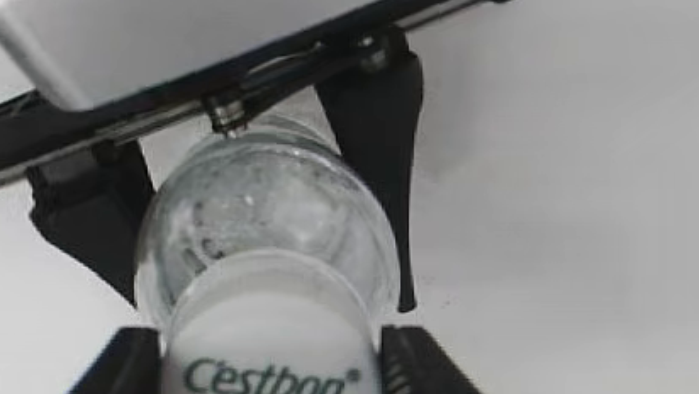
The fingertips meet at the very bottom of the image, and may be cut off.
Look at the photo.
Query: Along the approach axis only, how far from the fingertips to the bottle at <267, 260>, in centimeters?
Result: Approx. 1.0 cm.
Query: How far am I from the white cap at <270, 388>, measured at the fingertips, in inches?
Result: Approx. 0.5 in.
